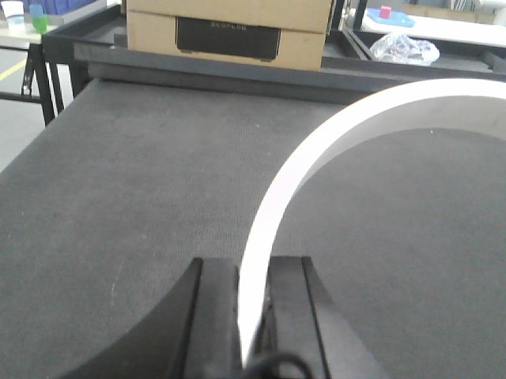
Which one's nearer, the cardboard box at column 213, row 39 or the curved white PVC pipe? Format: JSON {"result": "curved white PVC pipe"}
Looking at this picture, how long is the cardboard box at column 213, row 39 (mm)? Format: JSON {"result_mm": 458}
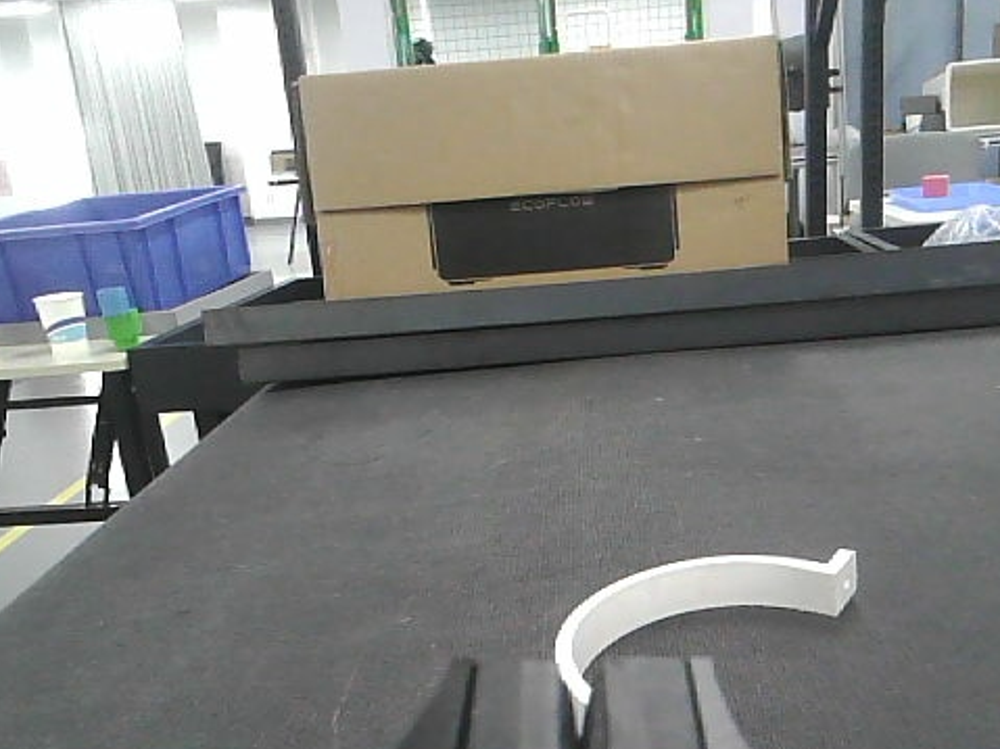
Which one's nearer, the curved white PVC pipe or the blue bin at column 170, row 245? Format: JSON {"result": "curved white PVC pipe"}
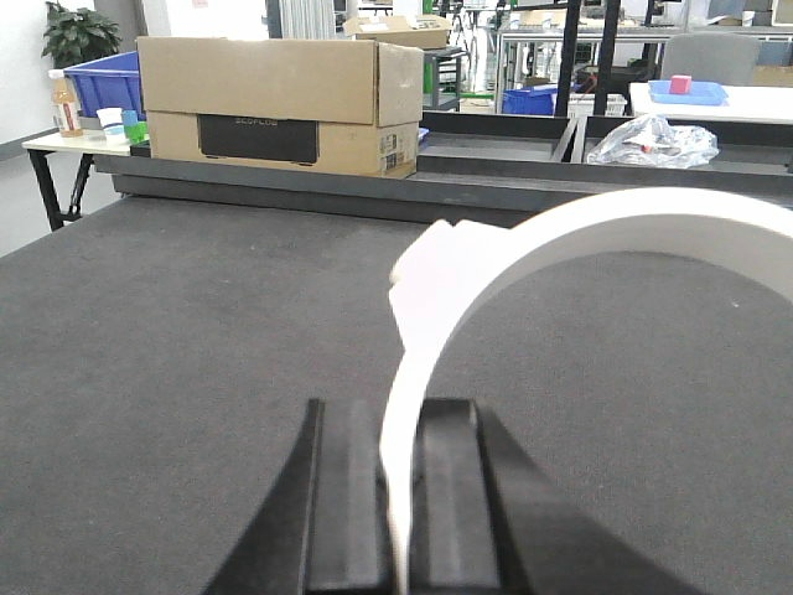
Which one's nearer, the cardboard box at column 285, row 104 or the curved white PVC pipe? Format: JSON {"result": "curved white PVC pipe"}
